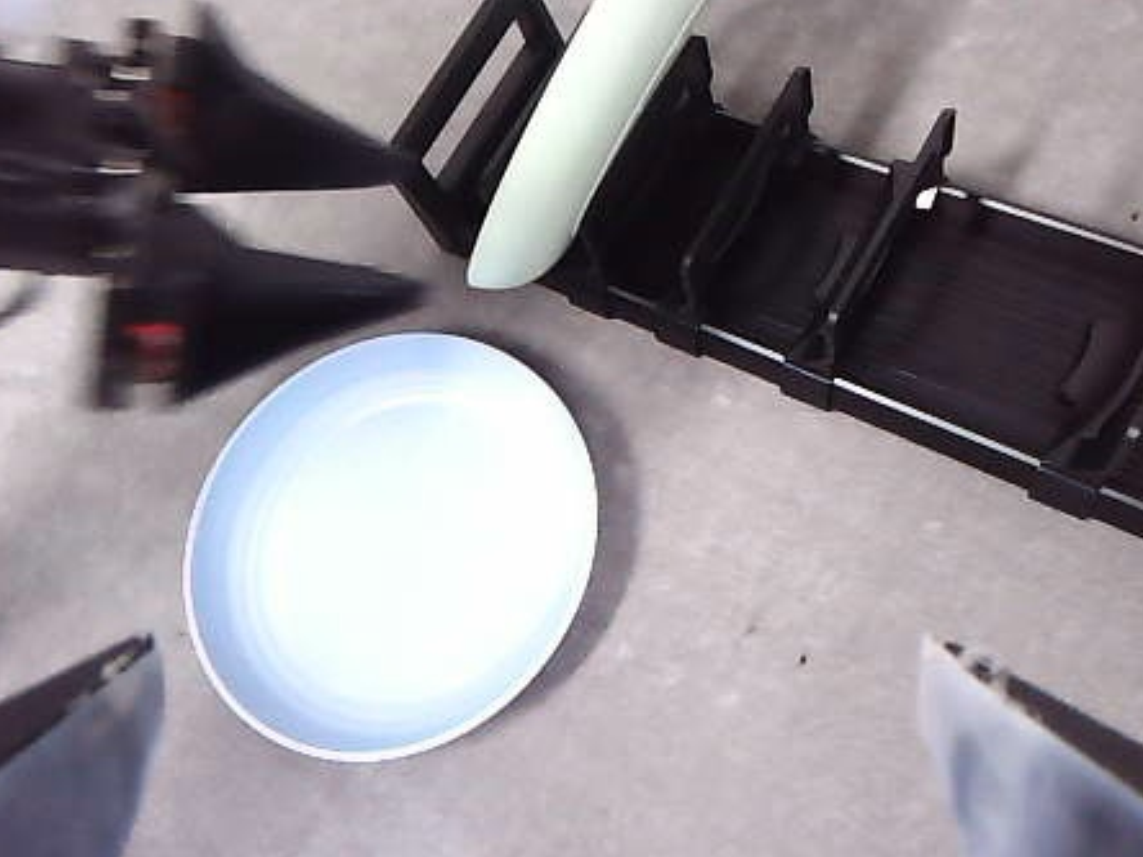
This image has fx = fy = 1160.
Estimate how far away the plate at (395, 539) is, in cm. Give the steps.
Actual size ≈ 19.6 cm
Edges: (291, 745), (489, 349)
Apparent size = √((489 - 291)² + (745 - 349)²) = 443 px
Depth = focal length × actual size / apparent size = 1160 × 19.6 / 443 = 51.3 cm
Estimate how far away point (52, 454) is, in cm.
61.5
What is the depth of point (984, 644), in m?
0.460
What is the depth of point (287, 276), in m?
0.406
